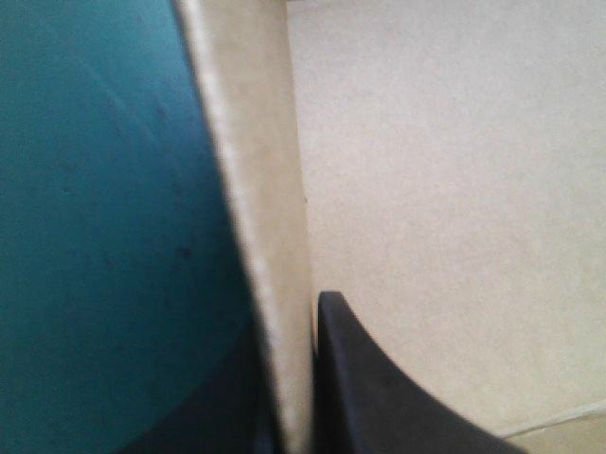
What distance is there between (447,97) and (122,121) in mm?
113

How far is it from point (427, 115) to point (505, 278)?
6.8cm

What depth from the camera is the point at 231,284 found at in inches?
6.65

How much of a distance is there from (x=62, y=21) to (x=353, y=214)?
0.382 ft

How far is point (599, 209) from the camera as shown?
178 millimetres

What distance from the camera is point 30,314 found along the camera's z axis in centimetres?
16.4

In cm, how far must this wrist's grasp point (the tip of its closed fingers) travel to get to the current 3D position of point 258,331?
2.7

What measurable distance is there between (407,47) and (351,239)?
0.071 meters

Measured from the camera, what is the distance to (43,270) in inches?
6.42

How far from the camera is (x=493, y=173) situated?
17.2 cm

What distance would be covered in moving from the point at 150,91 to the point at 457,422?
13.8cm

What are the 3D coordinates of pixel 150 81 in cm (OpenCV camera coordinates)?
(-5.1, -4.1, 16.0)

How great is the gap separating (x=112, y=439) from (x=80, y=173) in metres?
0.098

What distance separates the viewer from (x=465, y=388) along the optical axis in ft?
0.597

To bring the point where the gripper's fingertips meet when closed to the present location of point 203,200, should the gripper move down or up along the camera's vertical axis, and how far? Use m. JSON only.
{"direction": "up", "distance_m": 0.033}

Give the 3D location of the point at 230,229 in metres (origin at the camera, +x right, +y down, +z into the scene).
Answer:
(-0.024, 0.009, 0.166)

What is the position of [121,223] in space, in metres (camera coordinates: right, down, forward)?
(-0.061, 0.007, 0.162)

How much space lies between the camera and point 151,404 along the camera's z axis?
17.3cm

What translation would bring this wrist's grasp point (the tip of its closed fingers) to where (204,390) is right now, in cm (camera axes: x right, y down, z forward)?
(-1.7, -0.1, -4.4)

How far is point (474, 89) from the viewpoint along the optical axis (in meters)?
0.168

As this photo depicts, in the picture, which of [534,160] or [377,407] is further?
[534,160]

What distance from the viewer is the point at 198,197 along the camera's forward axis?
0.163 meters

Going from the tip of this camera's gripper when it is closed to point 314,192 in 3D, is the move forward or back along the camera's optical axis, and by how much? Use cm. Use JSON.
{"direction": "forward", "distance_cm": 4.6}

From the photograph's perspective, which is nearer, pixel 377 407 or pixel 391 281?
pixel 377 407
